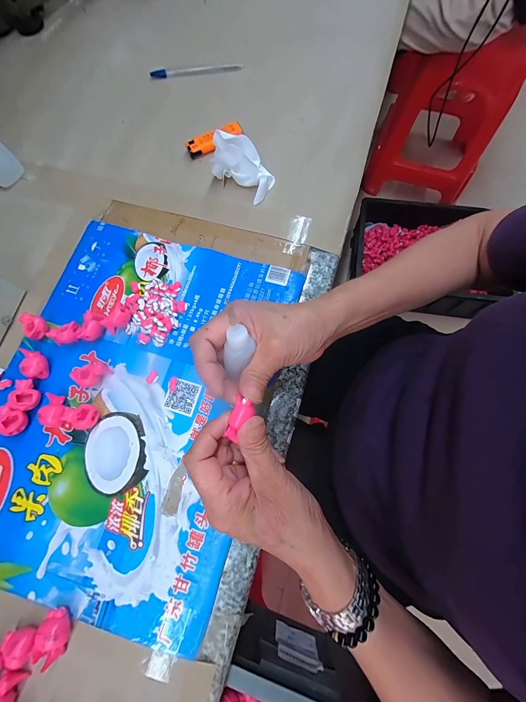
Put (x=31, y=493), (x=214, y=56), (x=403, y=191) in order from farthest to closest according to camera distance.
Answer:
(x=403, y=191) > (x=214, y=56) > (x=31, y=493)

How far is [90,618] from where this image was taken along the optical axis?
0.25 metres

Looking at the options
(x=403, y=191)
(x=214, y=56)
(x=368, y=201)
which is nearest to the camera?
(x=214, y=56)

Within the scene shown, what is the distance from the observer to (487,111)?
91.3cm

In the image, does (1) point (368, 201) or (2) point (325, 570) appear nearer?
(2) point (325, 570)

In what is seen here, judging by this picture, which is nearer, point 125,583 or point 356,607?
point 356,607

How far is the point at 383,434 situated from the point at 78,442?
0.33m

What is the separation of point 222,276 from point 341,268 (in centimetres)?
92.8

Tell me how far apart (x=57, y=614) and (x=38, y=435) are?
0.16 meters

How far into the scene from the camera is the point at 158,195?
14.96 inches

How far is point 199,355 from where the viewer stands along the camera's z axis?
20.4 cm

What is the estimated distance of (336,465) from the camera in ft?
1.18

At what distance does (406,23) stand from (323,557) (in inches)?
45.63

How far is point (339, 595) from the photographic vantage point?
0.639 ft

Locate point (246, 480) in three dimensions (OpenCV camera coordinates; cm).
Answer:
(-1.2, 9.5, 20.6)

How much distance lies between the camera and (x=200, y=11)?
483 millimetres

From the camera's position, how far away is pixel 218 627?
25.6 cm

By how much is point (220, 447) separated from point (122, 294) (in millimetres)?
229

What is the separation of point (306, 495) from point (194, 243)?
0.31 meters

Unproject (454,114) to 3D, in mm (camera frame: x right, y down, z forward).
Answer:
(823, -1014, 1203)

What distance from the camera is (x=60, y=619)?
0.805 feet

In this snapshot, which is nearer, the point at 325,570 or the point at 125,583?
the point at 325,570

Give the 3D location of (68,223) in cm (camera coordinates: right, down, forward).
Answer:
(-26.2, -17.2, 37.8)
